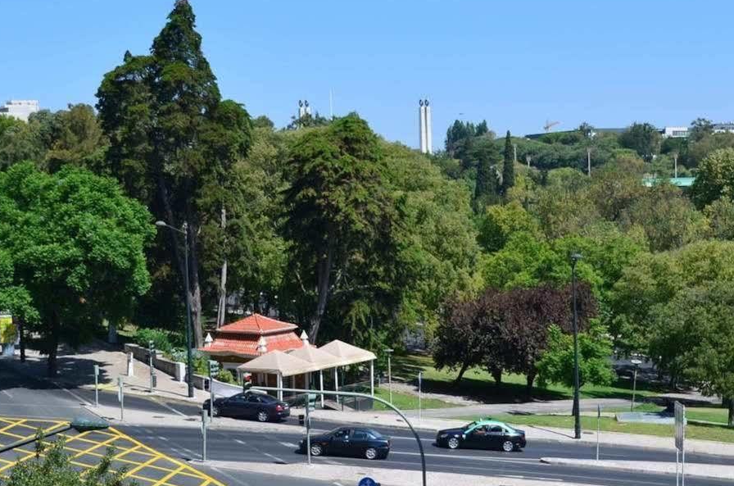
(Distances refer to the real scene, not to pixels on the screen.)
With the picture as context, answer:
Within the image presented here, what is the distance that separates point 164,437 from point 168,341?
63.4 feet

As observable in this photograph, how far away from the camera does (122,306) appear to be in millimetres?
66868

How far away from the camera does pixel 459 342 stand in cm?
7894

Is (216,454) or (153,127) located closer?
(216,454)

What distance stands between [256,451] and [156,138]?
2335 centimetres

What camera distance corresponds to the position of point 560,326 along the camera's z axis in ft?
260

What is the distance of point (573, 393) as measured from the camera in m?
72.8

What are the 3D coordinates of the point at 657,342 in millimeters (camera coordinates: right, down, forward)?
(15387, 5314, 74842)

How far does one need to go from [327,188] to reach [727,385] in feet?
72.7

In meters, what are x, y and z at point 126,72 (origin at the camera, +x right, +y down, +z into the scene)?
(-12.16, -8.57, 71.98)

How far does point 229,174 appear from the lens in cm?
7356

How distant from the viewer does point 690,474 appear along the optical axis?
5143cm

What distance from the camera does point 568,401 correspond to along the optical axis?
258ft

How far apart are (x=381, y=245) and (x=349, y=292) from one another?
3424 mm

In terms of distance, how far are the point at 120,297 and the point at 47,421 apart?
486 inches

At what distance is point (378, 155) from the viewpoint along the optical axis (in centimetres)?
7399

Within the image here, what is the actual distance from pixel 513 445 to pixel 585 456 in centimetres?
289

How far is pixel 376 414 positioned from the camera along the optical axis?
65.7m

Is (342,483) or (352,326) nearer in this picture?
(342,483)

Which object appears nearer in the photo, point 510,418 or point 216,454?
point 216,454

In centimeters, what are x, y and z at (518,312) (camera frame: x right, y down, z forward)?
(838, 386, 7792)
